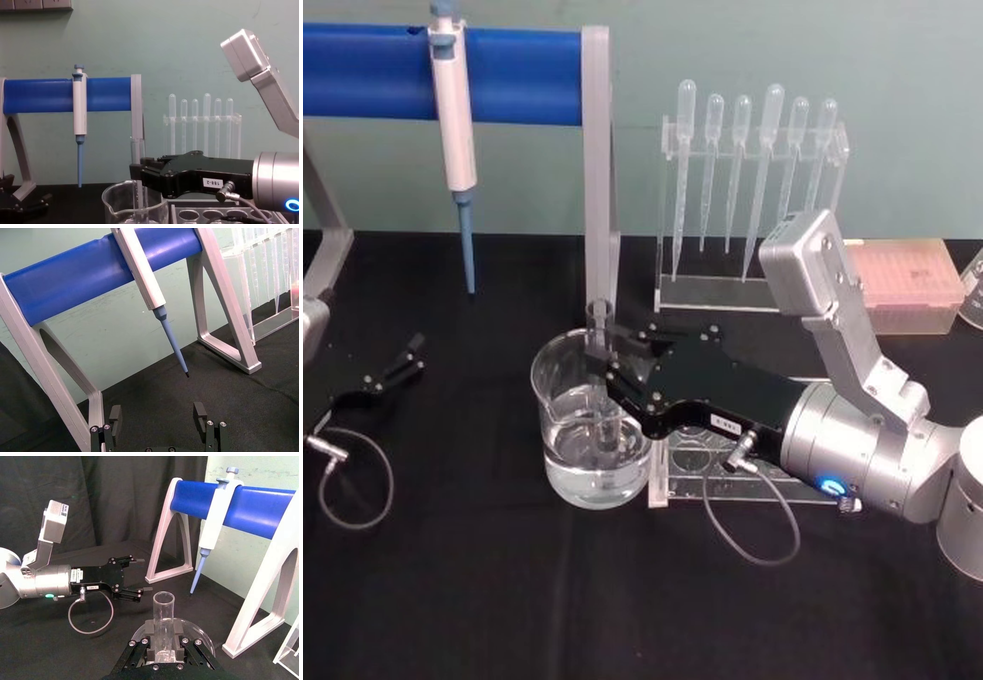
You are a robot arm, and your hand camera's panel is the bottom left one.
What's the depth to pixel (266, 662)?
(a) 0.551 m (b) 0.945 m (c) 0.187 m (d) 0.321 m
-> d
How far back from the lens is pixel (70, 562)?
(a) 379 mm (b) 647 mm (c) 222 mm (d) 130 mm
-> b
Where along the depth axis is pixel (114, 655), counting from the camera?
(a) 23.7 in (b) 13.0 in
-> b
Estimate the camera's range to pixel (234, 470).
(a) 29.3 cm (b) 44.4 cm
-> a
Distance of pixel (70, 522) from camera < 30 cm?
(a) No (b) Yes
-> a
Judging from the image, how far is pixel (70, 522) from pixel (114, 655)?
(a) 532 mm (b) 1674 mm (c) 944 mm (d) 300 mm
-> a
